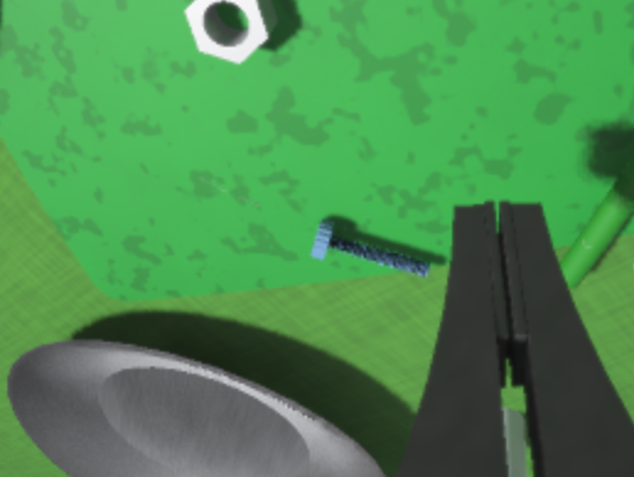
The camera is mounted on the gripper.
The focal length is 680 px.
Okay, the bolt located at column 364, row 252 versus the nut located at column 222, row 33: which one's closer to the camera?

nut

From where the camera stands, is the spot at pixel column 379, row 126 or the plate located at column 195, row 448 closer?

spot at pixel column 379, row 126

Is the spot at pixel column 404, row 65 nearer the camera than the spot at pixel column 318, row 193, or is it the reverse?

spot at pixel column 404, row 65

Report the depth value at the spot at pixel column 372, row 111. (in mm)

181

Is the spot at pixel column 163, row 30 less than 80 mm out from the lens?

no

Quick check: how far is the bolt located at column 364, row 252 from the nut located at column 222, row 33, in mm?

78

